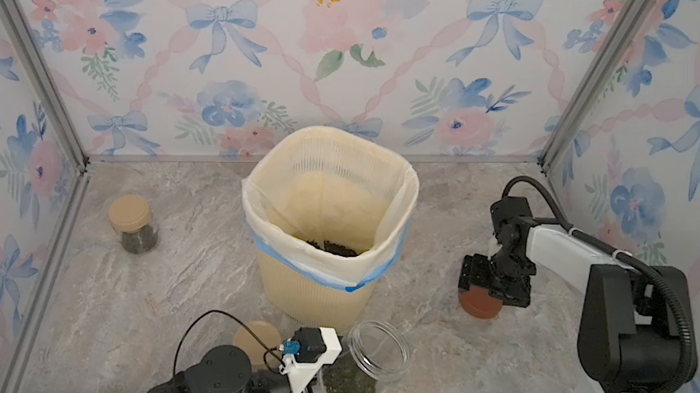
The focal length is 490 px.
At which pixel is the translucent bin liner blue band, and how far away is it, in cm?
(331, 213), 99.7 cm
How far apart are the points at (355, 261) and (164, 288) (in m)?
0.470
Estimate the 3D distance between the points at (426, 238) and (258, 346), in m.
0.644
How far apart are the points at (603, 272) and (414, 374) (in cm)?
44.4
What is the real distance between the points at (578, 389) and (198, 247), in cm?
73.8
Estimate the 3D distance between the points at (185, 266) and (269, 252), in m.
0.347
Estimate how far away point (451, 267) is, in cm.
104.2
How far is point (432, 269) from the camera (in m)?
1.039
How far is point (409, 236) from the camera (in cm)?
108.3
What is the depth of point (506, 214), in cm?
83.8
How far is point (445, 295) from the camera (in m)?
0.996
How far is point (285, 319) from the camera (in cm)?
96.0
